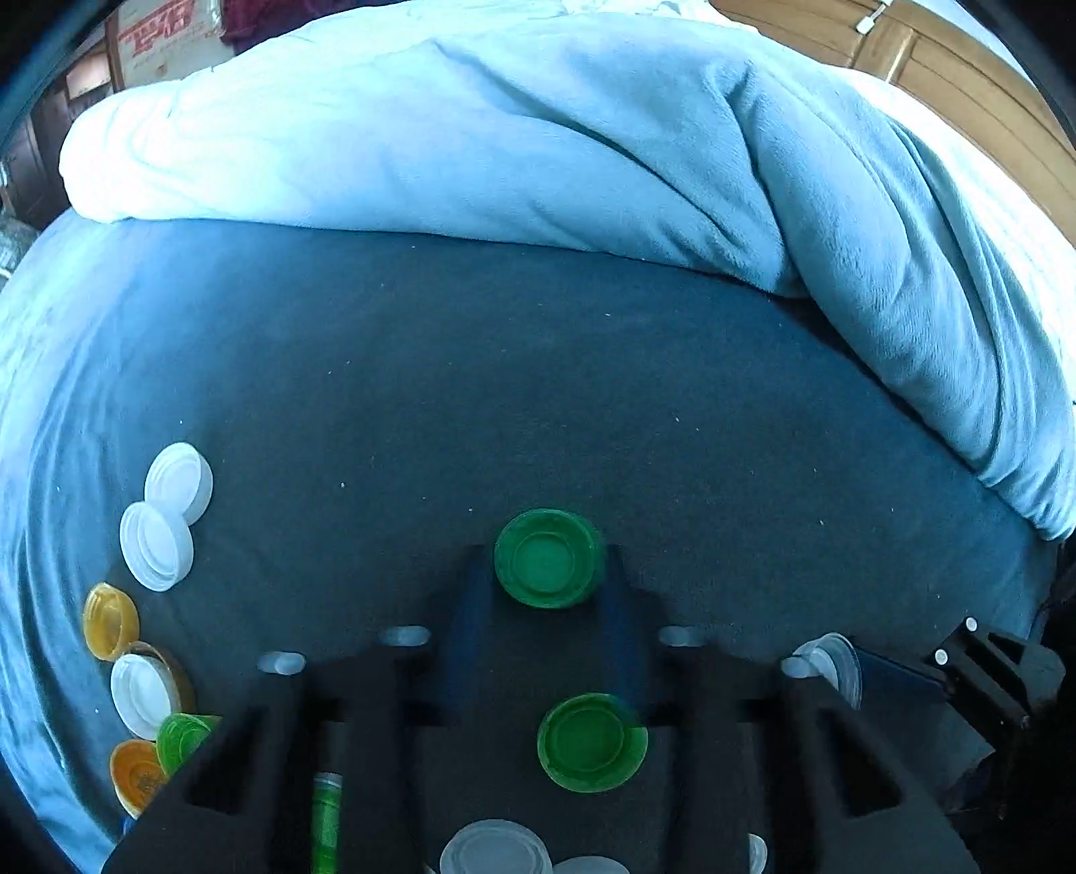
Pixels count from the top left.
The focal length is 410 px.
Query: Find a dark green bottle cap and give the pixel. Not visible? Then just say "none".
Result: (549,559)
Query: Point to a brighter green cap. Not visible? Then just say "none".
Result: (592,741)
